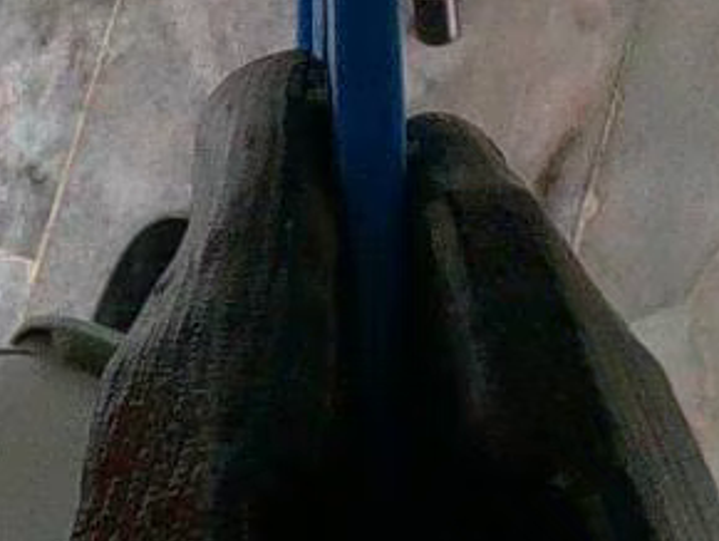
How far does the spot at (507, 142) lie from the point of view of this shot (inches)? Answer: 25.6 in or so.
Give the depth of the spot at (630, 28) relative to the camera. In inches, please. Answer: I'd estimate 25.8 in.
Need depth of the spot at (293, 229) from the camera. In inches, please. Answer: Its depth is about 2.7 in.
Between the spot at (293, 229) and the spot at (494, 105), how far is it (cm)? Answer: I get 59.2 cm.
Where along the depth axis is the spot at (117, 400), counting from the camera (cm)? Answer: Close to 6.5 cm.
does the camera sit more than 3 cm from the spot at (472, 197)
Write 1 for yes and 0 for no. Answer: 1
